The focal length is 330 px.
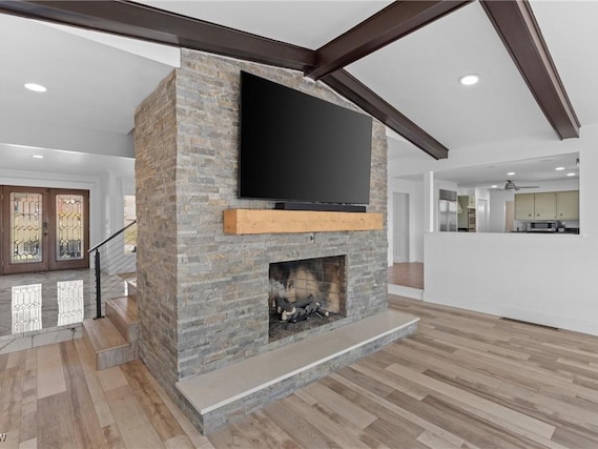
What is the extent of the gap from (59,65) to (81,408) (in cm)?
247

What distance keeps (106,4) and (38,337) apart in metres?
3.22

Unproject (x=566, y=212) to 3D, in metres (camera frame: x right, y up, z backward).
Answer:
(5.91, 0.26, -7.50)

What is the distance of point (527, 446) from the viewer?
2.01m

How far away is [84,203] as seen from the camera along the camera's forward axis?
24.7 ft

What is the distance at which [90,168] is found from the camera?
6.18m

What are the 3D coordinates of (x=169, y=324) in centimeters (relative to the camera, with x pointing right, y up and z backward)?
(-98, -76, -242)

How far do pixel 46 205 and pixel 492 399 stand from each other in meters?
8.65

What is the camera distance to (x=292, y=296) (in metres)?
4.07

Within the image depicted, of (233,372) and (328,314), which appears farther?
(328,314)

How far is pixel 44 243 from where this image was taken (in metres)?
7.08

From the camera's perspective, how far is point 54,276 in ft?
21.4

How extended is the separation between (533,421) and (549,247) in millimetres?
2728

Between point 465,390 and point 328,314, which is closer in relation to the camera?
point 465,390

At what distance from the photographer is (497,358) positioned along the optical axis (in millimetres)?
3203

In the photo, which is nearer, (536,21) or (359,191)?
(536,21)

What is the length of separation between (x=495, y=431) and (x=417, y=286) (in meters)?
3.64

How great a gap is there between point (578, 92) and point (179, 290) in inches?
163

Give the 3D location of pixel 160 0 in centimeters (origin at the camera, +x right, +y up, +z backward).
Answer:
(-86, 138, -197)

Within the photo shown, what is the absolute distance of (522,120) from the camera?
3.95 m

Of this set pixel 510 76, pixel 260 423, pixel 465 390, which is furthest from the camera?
pixel 510 76

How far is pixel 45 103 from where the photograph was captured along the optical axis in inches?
117

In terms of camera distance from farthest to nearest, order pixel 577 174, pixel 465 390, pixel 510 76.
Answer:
pixel 577 174 → pixel 510 76 → pixel 465 390
